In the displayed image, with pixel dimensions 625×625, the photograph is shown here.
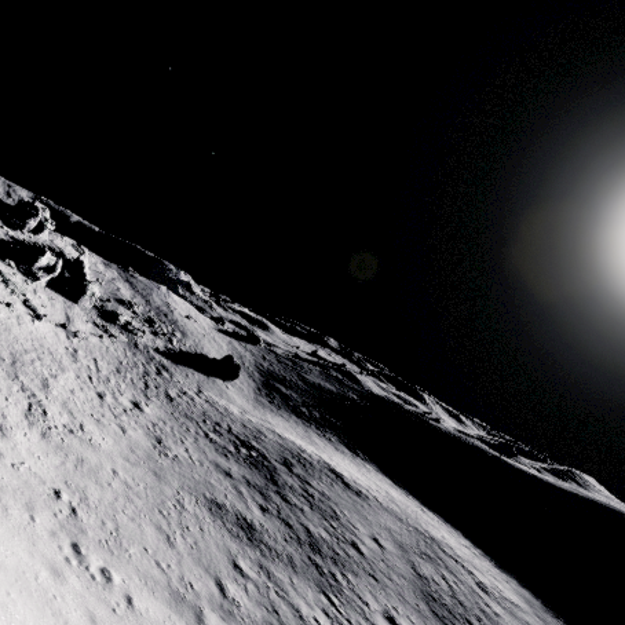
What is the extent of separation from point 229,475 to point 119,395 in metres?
9.48

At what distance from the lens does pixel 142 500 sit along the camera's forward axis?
777 inches

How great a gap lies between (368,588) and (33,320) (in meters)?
27.5

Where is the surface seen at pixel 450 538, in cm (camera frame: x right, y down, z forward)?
(1162, 1928, 4090)

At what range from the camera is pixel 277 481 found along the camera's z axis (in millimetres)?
31382

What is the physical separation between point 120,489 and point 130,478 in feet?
4.98

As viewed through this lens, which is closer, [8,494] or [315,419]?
[8,494]

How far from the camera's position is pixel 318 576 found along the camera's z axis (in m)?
22.9

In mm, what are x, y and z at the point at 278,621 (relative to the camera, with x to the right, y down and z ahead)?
(-1394, 11616, 17763)

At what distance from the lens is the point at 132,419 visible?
91.4ft

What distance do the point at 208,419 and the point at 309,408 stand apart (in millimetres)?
27828

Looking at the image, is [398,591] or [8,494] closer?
[8,494]

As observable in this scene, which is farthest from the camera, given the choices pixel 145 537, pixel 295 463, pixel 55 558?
pixel 295 463

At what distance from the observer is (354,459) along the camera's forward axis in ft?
170

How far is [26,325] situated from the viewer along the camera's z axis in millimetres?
29137

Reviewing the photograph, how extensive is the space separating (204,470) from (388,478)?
30.0 m

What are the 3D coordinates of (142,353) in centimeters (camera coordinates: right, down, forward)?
(-1698, 397, 4290)

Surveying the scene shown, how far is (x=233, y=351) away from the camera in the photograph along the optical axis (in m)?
66.2

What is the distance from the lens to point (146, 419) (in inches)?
1151

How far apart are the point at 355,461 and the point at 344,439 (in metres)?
7.13

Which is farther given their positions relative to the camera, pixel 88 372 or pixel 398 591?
pixel 88 372

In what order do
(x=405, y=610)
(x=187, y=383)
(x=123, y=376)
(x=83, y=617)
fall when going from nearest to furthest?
1. (x=83, y=617)
2. (x=405, y=610)
3. (x=123, y=376)
4. (x=187, y=383)

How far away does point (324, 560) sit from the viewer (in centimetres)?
2458
